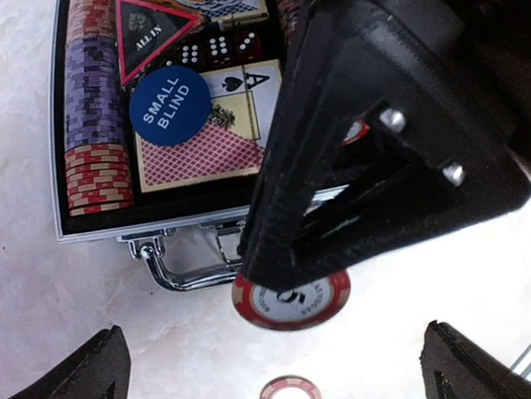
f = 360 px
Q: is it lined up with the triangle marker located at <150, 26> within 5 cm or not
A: No.
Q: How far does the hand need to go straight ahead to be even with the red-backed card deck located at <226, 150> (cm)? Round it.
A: Something like 12 cm.
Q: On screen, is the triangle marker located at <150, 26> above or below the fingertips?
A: The triangle marker located at <150, 26> appears above the fingertips in the image.
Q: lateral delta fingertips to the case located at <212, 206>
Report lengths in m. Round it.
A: My estimate is 0.03 m left.
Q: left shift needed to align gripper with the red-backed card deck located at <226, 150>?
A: Yes.
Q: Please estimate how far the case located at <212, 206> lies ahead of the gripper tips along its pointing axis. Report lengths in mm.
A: The case located at <212, 206>: 97 mm.
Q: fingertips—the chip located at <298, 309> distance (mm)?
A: 23 mm in a straight line.
